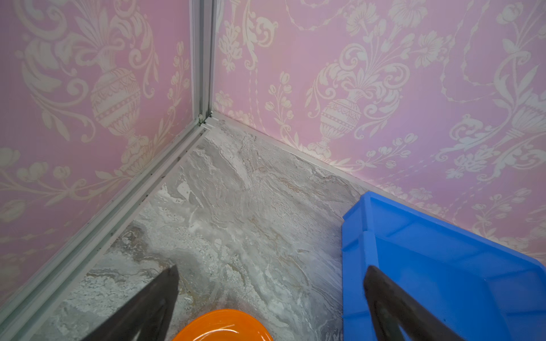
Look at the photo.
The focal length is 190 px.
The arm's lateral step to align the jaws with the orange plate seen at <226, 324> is 6 cm to the left.
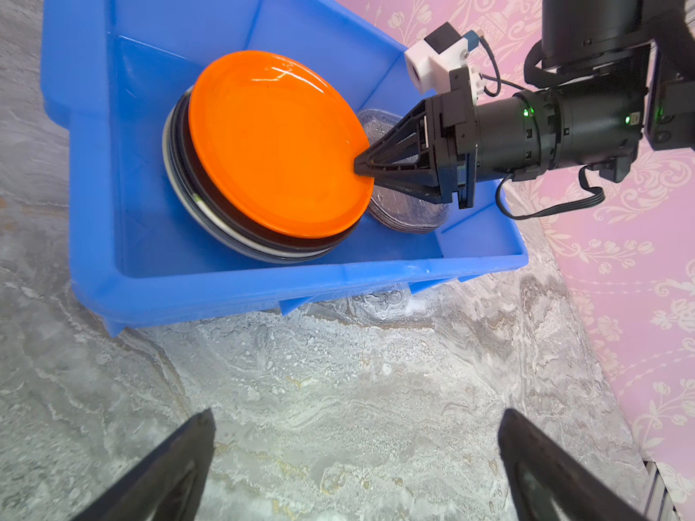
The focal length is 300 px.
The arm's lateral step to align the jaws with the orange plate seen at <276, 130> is 6 cm to the left.
